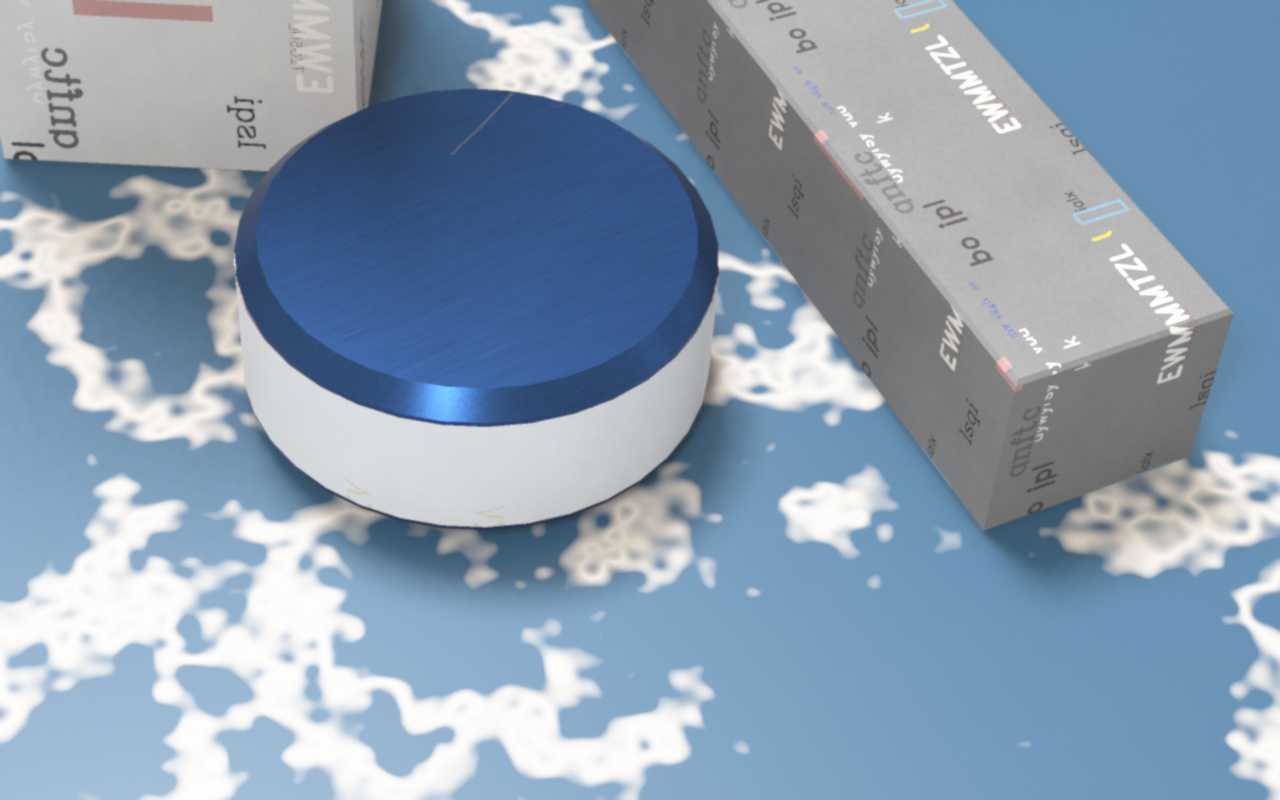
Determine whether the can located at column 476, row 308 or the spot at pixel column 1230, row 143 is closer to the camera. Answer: The can located at column 476, row 308.
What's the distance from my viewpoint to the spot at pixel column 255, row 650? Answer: ~16.8 inches.
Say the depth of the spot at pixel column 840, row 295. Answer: ~18.8 inches.
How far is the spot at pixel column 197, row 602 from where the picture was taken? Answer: ~17.1 inches.
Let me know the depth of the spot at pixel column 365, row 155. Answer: ~18.2 inches.
